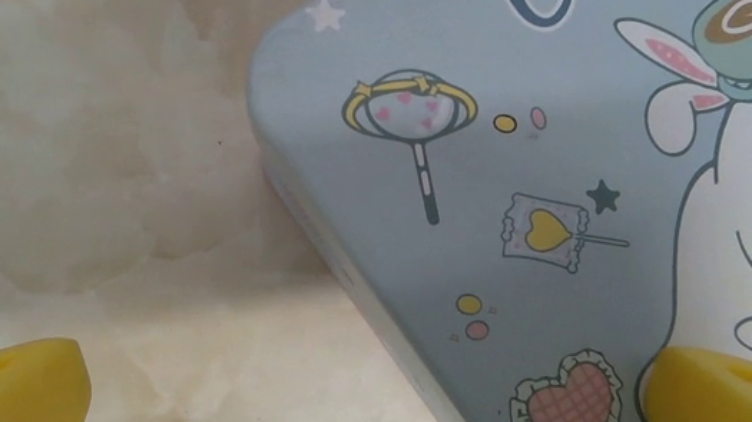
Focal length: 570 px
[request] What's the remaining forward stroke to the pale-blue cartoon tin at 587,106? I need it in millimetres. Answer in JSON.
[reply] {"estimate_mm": 24}
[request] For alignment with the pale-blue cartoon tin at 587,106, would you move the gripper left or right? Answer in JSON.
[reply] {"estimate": "right"}
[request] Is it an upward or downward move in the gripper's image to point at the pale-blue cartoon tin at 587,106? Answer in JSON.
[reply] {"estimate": "up"}
